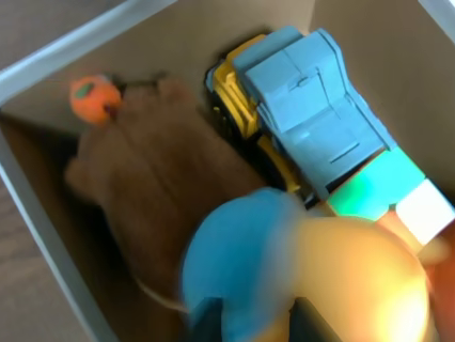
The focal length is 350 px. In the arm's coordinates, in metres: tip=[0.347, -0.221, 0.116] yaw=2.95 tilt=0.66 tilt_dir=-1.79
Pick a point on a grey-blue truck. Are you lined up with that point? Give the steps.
Grey-blue truck: at (316, 102)
Where the gripper would land if lowered straight down: (245, 315)
Error right in the image ≈ 0.033 m
Error up in the image ≈ 0.090 m
Image right, in the arm's axes = (cos(yaw), sin(yaw)) = (cos(2.95), sin(2.95)) = (-0.982, 0.190)
Image up, in the arm's axes = (-sin(yaw), cos(yaw)) = (-0.190, -0.982)
Move = error right × image right + error up × image up = 0.033 × (-0.982, 0.190) + 0.090 × (-0.190, -0.982) = (-0.050, -0.082) m
New position = tip + move = (0.347, -0.221) + (-0.050, -0.082) = (0.297, -0.303) m
Length of the move = √((-0.050)² + (-0.082)²) = 0.096 m
Lined up (within 0.02 m)? 0.096 ≥ 0.02, so no
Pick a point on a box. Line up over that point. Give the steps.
Box: at (13, 192)
Where the gripper would land if lowered straight down: (245, 315)
Error right in the image ≈ -0.083 m
Error up in the image ≈ 0.037 m
Image right, in the arm's axes = (cos(yaw), sin(yaw)) = (cos(2.95), sin(2.95)) = (-0.982, 0.190)
Image up, in the arm's axes = (-sin(yaw), cos(yaw)) = (-0.190, -0.982)
Move = error right × image right + error up × image up = -0.083 × (-0.982, 0.190) + 0.037 × (-0.190, -0.982) = (0.074, -0.052) m
New position = tip + move = (0.347, -0.221) + (0.074, -0.052) = (0.421, -0.273) m
Length of the move = √(0.074² + (-0.052)²) = 0.090 m
Lined up before moving (within 0.02 m)? 0.090 ≥ 0.02, so no
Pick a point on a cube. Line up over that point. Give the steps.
Cube: at (402, 198)
Where the gripper would land if lowered straight down: (245, 315)
Error right in the image ≈ 0.076 m
Error up in the image ≈ 0.046 m
Image right, in the arm's axes = (cos(yaw), sin(yaw)) = (cos(2.95), sin(2.95)) = (-0.982, 0.190)
Image up, in the arm's axes = (-sin(yaw), cos(yaw)) = (-0.190, -0.982)
Move = error right × image right + error up × image up = 0.076 × (-0.982, 0.190) + 0.046 × (-0.190, -0.982) = (-0.083, -0.031) m
New position = tip + move = (0.347, -0.221) + (-0.083, -0.031) = (0.264, -0.252) m
Length of the move = √((-0.083)² + (-0.031)²) = 0.089 m
Lined up before moving (within 0.02 m)? 0.089 ≥ 0.02, so no
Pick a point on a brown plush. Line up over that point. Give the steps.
Brown plush: at (162, 182)
Where the gripper would land if lowered straight down: (245, 315)
Error right in the image ≈ -0.032 m
Error up in the image ≈ 0.044 m
Image right, in the arm's axes = (cos(yaw), sin(yaw)) = (cos(2.95), sin(2.95)) = (-0.982, 0.190)
Image up, in the arm's axes = (-sin(yaw), cos(yaw)) = (-0.190, -0.982)
Move = error right × image right + error up × image up = -0.032 × (-0.982, 0.190) + 0.044 × (-0.190, -0.982) = (0.023, -0.049) m
New position = tip + move = (0.347, -0.221) + (0.023, -0.049) = (0.370, -0.270) m
Length of the move = √(0.023² + (-0.049)²) = 0.054 m
Lined up before moving (within 0.02 m)? 0.054 ≥ 0.02, so no
